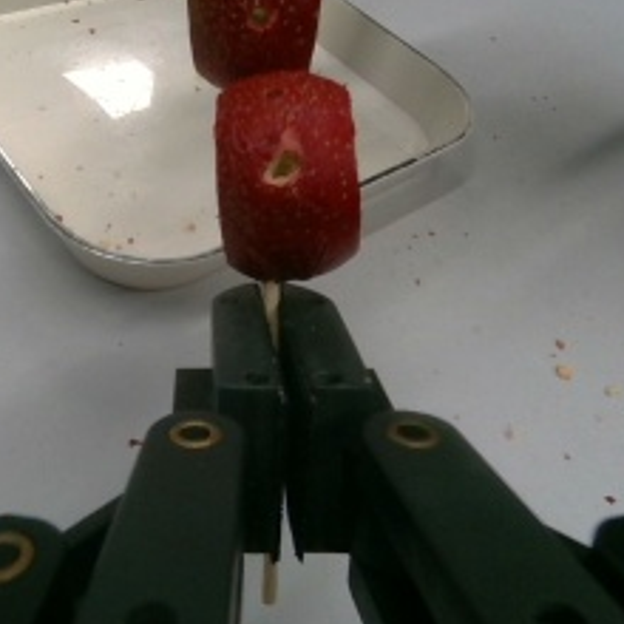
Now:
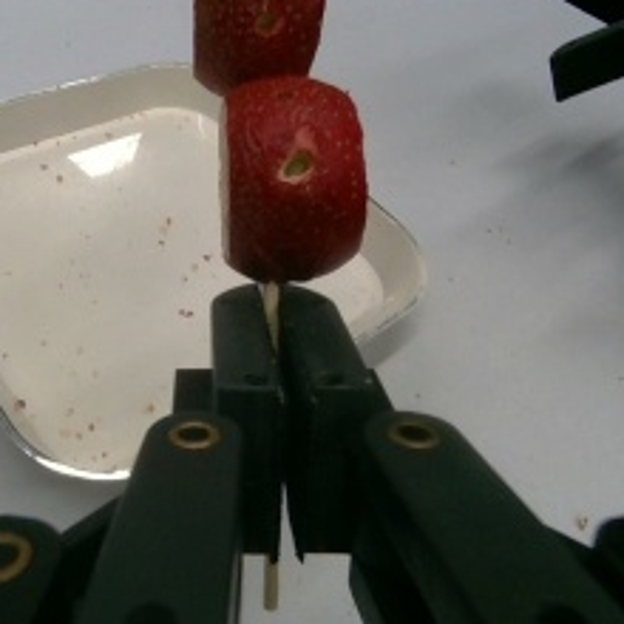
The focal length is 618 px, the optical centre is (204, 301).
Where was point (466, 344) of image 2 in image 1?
[511, 191]
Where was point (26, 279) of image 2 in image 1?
[62, 115]
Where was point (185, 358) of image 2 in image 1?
hidden
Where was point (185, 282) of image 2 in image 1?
hidden
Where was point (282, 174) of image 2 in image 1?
moved
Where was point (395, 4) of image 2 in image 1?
out of view
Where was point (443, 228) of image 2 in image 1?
[484, 92]
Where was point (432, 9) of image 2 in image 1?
out of view
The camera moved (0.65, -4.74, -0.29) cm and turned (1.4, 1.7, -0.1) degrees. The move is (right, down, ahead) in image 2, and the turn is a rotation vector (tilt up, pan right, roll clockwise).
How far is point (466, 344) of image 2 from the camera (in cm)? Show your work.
In image 1: (511, 191)
Lens distortion: small
Corrected for the turn = (511, 191) rotated by (-1.4, -1.7, 0.1) degrees = (487, 208)
Parallax in y = 208 − 344 = -136 px
Pixels from centre = 208 − 301 = -93 px
Depth = (focal length × move down − pixels from centre × move ahead) ÷ parallax = (618 × (-4.74) − (-93) × (-0.29)) ÷ (-136) = (-2929.32 − 26.97) ÷ (-136) = -2956.29 ÷ (-136) = 21.7 cm
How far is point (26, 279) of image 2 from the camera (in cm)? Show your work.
In image 1: (62, 115)
Lens distortion: small
Corrected for the turn = (62, 115) rotated by (-1.4, -1.7, 0.1) degrees = (44, 130)
Parallax in y = 130 − 279 = -149 px
Pixels from centre = 130 − 301 = -171 px
Depth = (focal length × move down − pixels from centre × move ahead) ÷ parallax = (618 × (-4.74) − (-171) × (-0.29)) ÷ (-149) = (-2929.32 − 49.59) ÷ (-149) = -2978.91 ÷ (-149) = 20.0 cm
